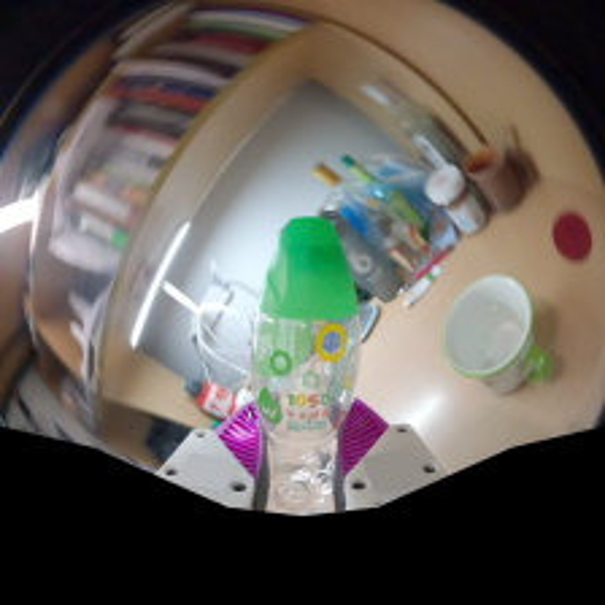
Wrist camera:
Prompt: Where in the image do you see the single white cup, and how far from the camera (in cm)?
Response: <490, 330>, 20 centimetres

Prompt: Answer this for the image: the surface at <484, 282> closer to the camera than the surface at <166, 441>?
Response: Yes

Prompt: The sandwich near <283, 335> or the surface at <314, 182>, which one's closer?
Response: Not in view

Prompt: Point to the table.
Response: <406, 379>

